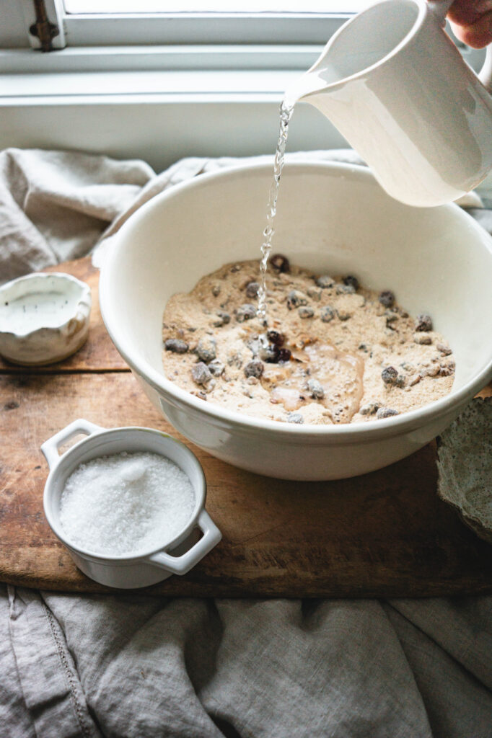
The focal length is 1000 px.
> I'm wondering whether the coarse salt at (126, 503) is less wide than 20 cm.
Yep.
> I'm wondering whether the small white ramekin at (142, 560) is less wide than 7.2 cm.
Nope.
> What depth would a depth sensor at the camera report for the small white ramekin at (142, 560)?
Approx. 61.1 cm.
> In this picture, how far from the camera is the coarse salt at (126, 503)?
Approx. 64.3 cm.
